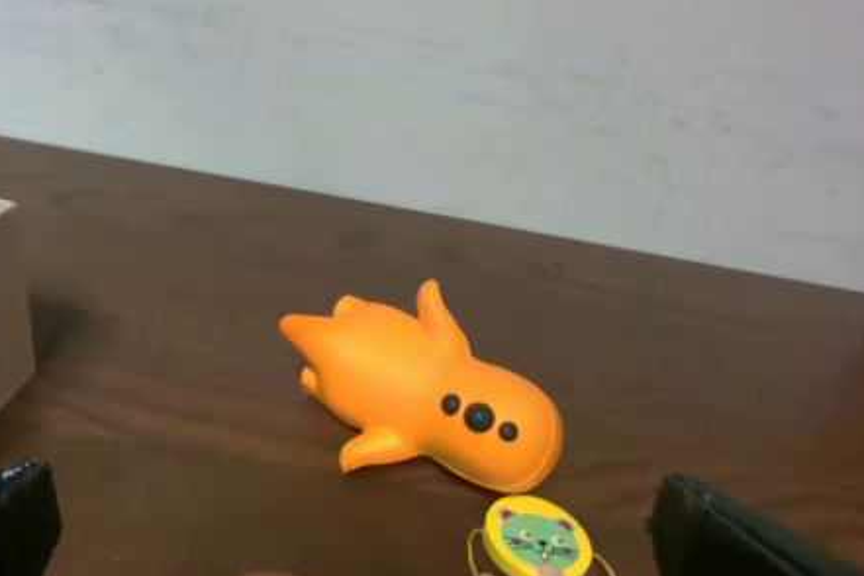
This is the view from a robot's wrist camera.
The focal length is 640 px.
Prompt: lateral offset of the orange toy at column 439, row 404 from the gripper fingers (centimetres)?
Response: 4.2 cm right

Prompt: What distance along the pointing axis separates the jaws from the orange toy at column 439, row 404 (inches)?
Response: 7.1 in

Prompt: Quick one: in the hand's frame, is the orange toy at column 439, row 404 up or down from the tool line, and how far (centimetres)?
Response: 10.7 cm down

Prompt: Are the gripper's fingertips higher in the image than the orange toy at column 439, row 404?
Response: no

